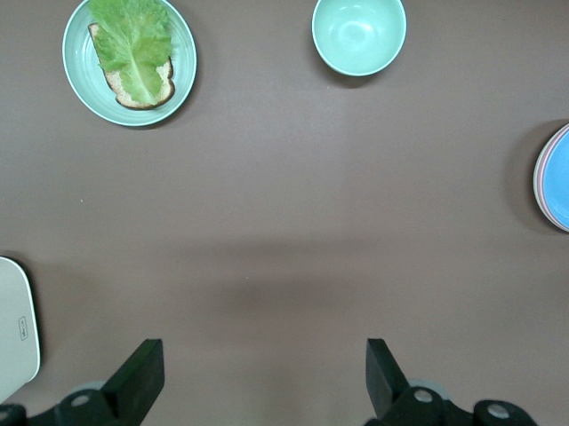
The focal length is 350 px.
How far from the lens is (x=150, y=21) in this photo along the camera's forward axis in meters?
0.499

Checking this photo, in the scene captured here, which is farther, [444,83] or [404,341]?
[404,341]

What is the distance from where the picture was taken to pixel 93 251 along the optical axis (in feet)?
1.916

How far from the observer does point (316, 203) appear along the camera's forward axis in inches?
22.64

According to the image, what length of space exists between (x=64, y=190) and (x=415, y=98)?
1.957ft

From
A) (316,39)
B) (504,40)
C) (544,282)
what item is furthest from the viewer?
(544,282)

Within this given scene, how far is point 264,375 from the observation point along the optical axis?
0.623 meters

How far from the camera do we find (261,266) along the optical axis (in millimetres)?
591

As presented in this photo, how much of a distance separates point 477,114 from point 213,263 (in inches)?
19.77

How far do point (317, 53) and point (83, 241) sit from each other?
0.498 meters

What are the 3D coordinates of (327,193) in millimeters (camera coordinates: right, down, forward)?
(67, -38, 573)

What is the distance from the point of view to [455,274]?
599mm

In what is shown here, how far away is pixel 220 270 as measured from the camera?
1.938ft

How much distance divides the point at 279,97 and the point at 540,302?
0.581 m

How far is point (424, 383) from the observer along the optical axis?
2.045ft

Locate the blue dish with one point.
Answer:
(559, 177)

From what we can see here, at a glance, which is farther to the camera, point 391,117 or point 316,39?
point 391,117

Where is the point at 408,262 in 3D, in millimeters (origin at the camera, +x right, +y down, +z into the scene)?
(209, 79, 594)
